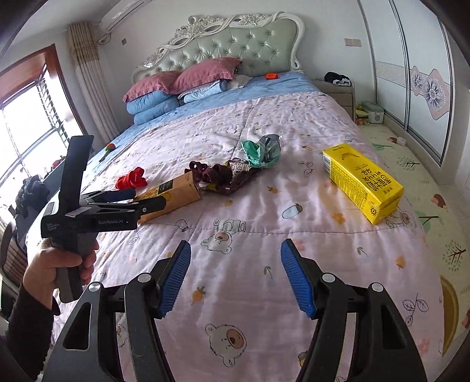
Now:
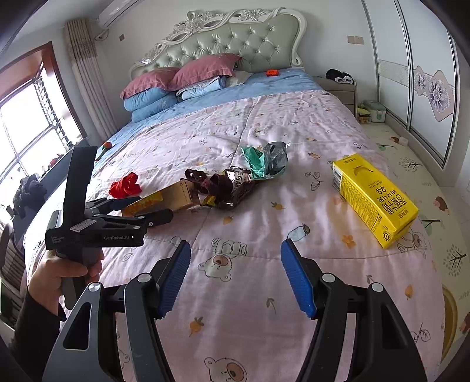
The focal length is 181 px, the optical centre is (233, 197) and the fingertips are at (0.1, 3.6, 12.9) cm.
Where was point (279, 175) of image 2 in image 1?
[273, 163]
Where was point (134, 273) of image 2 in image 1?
[140, 254]
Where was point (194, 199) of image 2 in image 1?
[198, 188]
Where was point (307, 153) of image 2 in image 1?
[301, 146]
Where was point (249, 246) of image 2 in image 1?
[247, 223]
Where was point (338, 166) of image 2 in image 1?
[327, 153]
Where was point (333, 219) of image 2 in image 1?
[324, 199]
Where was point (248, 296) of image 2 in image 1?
[247, 265]
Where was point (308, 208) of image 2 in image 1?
[301, 191]
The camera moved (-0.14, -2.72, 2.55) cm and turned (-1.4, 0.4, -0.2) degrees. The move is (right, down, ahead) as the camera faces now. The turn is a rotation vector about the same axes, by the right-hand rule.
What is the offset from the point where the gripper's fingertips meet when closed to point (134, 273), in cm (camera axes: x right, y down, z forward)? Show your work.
Match in image 1: (140, 254)
Lens distortion: too large to triangulate
Depth ≈ 20.2 cm
Right of the camera ≈ -13.4 cm
Down from the camera ≈ 10.2 cm
Offset = (right, down, depth) - fingertips = (-13.4, 10.2, 20.2) - (0.1, 3.6, 12.9) = (-13.5, 6.6, 7.3) cm
If I closed now, would that point be between the fingertips? no
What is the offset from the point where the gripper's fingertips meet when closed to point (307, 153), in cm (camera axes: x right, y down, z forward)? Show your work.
Match in image 1: (301, 146)
Lens distortion: too large to triangulate
Depth ≈ 28.9 cm
Right of the camera ≈ 12.8 cm
Down from the camera ≈ -7.7 cm
Offset = (right, down, depth) - fingertips = (12.8, -7.7, 28.9) - (0.1, 3.6, 12.9) = (12.7, -11.3, 16.0) cm
If I closed now, would that point be between the fingertips? no
